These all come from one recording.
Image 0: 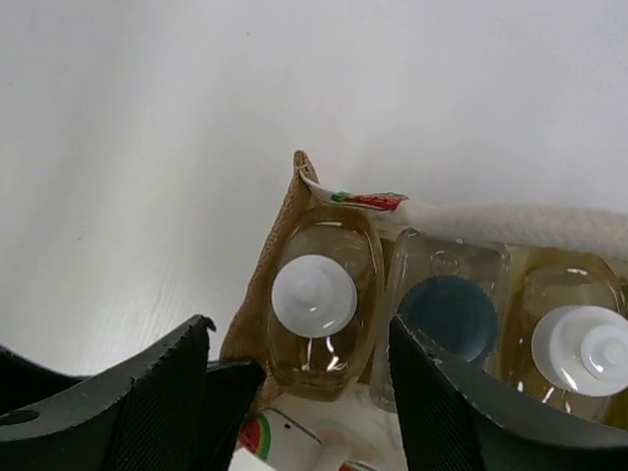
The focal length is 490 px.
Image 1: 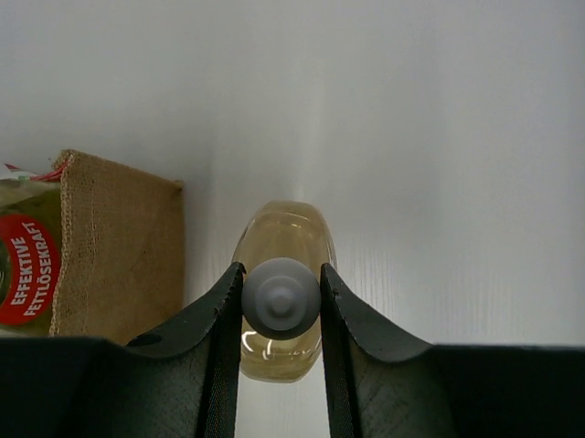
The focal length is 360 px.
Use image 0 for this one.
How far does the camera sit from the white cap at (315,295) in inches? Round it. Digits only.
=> 7
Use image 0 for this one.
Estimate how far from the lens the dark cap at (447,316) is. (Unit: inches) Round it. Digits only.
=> 7
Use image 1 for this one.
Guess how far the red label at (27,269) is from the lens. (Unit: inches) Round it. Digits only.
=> 6
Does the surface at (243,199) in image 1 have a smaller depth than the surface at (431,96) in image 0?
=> yes
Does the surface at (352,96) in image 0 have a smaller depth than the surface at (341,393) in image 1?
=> no
